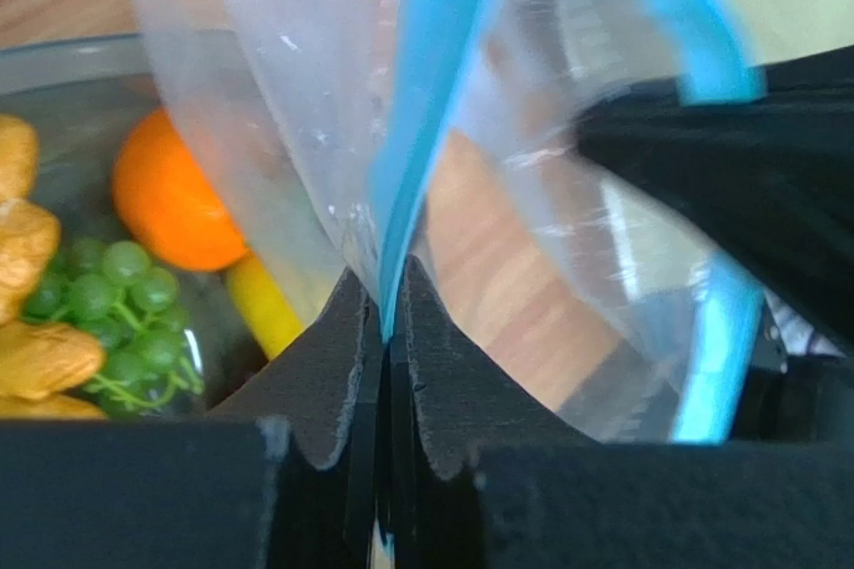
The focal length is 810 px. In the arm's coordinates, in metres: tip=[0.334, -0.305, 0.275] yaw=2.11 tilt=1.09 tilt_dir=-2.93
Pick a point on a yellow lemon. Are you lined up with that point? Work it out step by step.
Yellow lemon: pixel (266, 328)
Going straight down, the gripper lands at: (116, 268)
Error right in the picture ≈ 0.068 m
Error up in the picture ≈ -0.026 m
Picture right, in the arm's axes = (cos(yaw), sin(yaw)) = (cos(2.11), sin(2.11)) = (-0.513, 0.858)
Picture up, in the arm's axes = (-sin(yaw), cos(yaw)) = (-0.858, -0.513)
Move = error right · picture right + error up · picture up = 0.068 · (-0.513, 0.858) + (-0.026) · (-0.858, -0.513) = (-0.013, 0.072) m
Target = tip + move = (0.334, -0.305) + (-0.013, 0.072) = (0.321, -0.233) m
Length of the move = √((-0.013)² + 0.072²) = 0.073 m
Lined up (within 0.02 m)? 0.073 ≥ 0.02, so no
